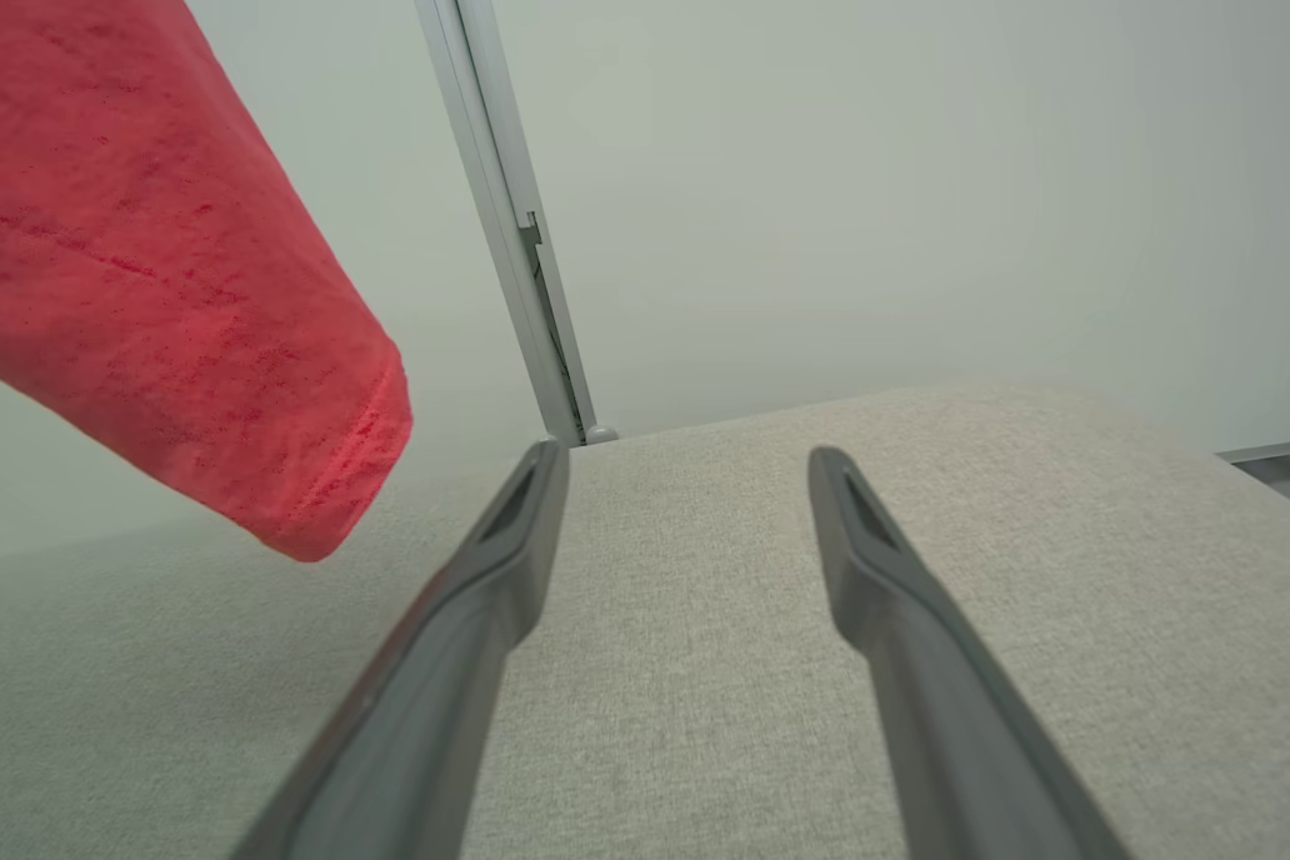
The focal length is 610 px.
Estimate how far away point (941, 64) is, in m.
0.581
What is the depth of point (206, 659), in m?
0.289
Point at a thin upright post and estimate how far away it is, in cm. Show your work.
Location: (513, 224)
Edges: (481, 222), (541, 204)
Apparent size = sqrt((541 - 481)^2 + (222 - 204)^2) = 63 px
Actual size ≈ 6.6 cm
Distance = focal length * actual size / apparent size = 610 * 6.6 / 63 = 63.9 cm
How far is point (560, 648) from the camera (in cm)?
26.2
